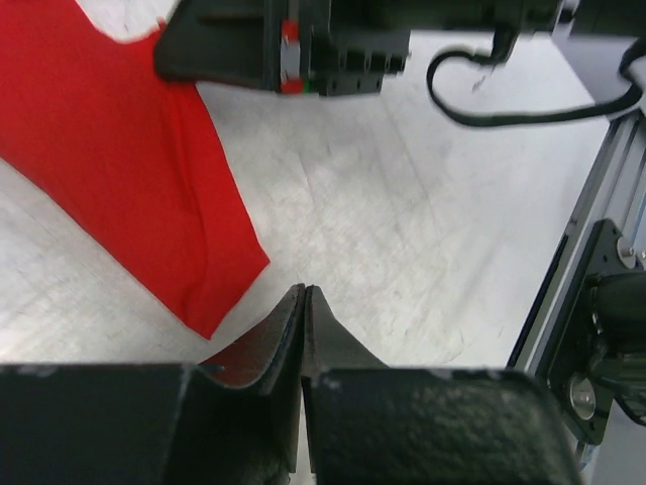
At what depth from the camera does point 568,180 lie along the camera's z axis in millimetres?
363

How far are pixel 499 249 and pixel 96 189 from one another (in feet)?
0.84

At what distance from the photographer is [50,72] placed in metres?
0.16

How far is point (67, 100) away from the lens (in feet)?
0.53

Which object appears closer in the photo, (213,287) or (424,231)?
(213,287)

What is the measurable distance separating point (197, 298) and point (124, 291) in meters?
0.03

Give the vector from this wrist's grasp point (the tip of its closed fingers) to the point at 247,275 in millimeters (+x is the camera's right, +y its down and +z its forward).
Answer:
(-29, -4, 38)

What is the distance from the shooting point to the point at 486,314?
263 millimetres

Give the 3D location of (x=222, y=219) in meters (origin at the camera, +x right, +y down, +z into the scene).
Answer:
(-0.046, -0.013, 0.186)

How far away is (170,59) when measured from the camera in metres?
0.17

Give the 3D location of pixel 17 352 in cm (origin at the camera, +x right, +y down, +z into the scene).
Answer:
(-10.8, 3.7, 14.0)

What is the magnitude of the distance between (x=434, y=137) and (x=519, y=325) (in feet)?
0.48

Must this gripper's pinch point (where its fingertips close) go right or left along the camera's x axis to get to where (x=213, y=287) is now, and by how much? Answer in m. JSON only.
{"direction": "left", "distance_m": 0.043}

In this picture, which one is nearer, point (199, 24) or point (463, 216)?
point (199, 24)

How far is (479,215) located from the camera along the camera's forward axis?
0.28m

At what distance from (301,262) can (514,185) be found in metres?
0.21

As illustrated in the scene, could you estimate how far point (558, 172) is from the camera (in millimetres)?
357

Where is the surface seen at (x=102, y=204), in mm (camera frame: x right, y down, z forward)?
(-91, -18, 164)

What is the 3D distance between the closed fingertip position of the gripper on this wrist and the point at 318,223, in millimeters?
73

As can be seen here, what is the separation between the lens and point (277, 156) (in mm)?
214

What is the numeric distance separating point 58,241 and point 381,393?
6.45 inches

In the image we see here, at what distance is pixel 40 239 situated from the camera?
0.497 ft

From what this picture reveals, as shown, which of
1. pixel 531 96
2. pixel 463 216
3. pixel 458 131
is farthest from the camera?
pixel 531 96

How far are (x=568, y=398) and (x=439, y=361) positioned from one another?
0.367 feet

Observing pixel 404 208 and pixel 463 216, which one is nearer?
pixel 404 208

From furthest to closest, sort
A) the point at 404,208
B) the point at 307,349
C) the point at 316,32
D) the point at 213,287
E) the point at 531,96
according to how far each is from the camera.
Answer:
1. the point at 531,96
2. the point at 404,208
3. the point at 213,287
4. the point at 316,32
5. the point at 307,349

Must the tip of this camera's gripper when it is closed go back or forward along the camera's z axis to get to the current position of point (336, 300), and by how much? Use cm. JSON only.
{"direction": "forward", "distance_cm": 6.0}
